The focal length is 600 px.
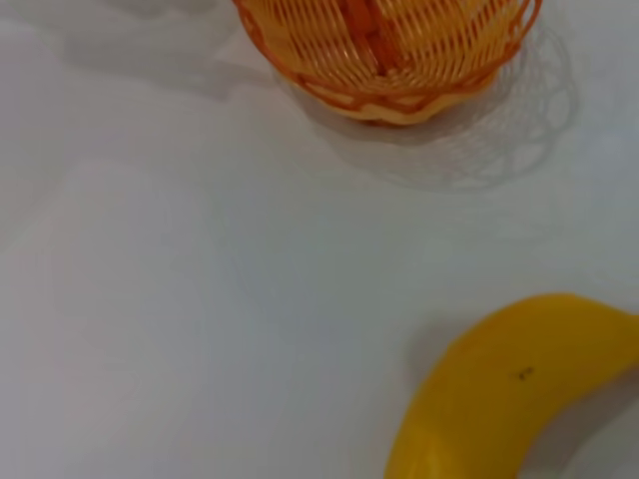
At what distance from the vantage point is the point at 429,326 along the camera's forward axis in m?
0.217

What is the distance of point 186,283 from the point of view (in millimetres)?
233

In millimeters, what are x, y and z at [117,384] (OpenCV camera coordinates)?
(-74, 51, 216)

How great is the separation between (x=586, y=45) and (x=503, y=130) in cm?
6.3

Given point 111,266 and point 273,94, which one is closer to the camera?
point 111,266

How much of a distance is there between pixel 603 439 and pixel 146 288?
0.169 meters

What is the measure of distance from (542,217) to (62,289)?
7.40 inches

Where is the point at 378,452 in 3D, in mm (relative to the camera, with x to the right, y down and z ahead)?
(17, 69, 198)

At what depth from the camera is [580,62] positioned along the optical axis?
0.890ft

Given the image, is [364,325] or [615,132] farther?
[615,132]

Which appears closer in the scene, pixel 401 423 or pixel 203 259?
pixel 401 423

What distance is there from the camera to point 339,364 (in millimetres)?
213

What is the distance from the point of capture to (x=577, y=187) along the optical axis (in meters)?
0.241

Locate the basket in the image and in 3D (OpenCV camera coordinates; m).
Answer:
(385, 51), at (0.027, -0.086, 0.274)

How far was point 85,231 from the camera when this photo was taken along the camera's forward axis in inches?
9.78

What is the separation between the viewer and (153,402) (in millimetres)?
212

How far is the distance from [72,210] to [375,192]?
4.98 inches

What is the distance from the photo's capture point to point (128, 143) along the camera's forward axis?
0.269m

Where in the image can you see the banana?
(499, 399)
